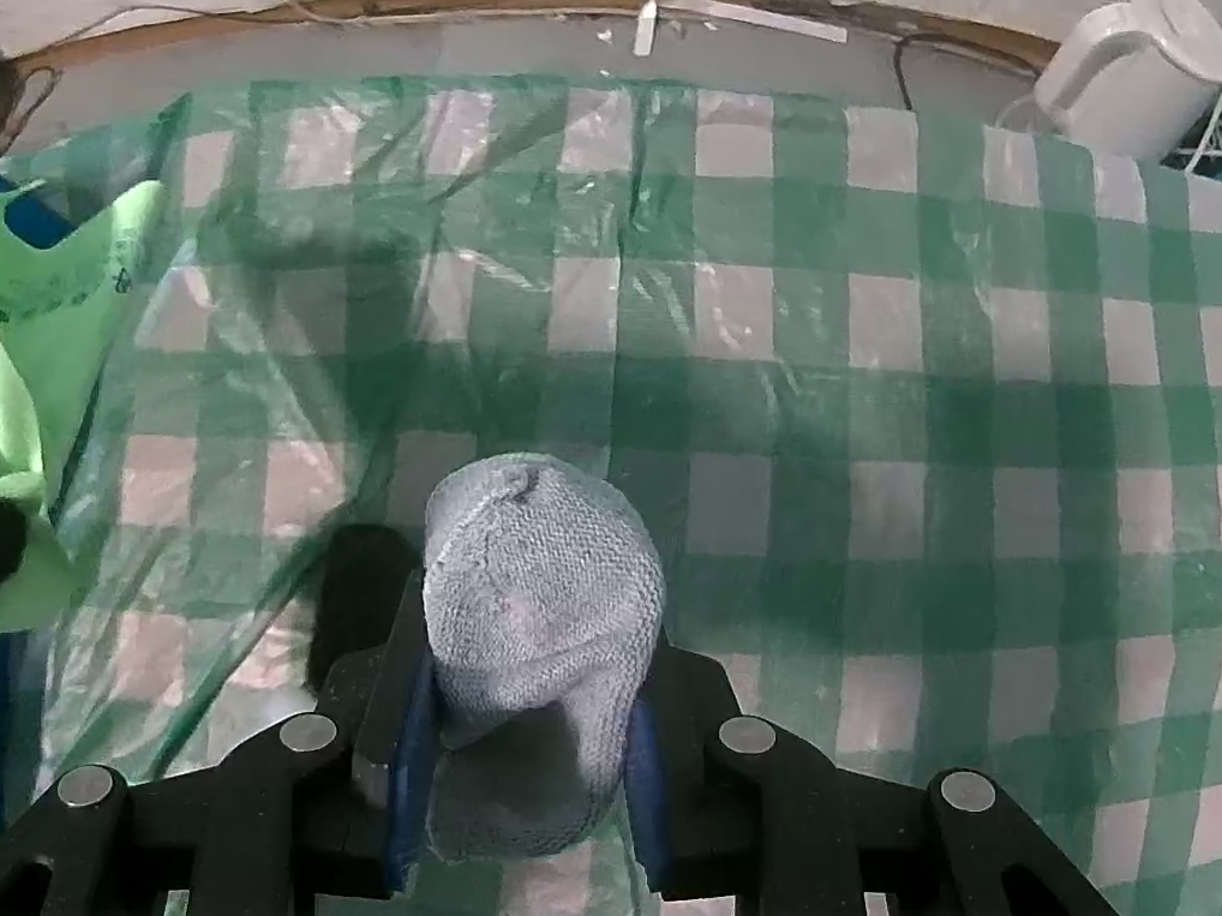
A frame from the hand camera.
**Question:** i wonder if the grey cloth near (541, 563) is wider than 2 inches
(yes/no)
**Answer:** no

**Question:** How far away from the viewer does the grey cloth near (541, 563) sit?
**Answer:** around 9.1 centimetres

